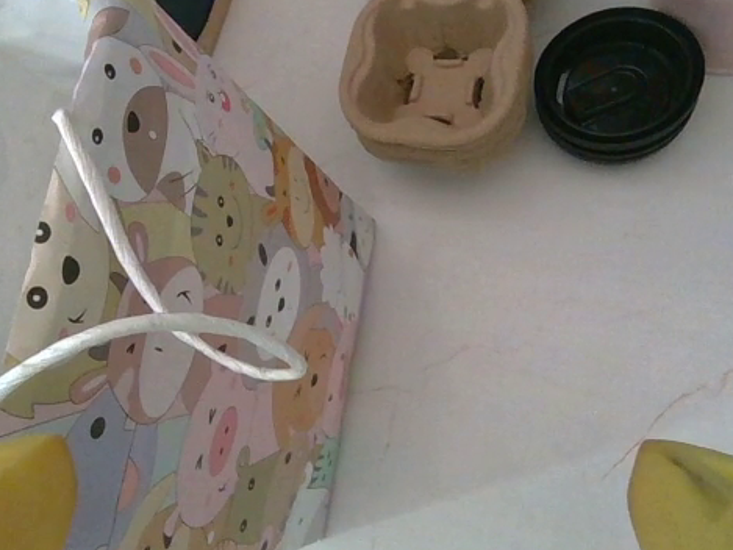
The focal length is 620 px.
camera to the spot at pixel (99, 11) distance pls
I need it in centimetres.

About 17.9 cm

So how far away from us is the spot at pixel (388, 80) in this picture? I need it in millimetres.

About 379 mm

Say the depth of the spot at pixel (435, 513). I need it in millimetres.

About 364 mm

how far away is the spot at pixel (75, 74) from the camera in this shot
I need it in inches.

About 10.6 in

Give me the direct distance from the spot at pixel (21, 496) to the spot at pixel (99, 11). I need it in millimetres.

About 151 mm

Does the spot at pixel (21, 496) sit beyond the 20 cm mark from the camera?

No

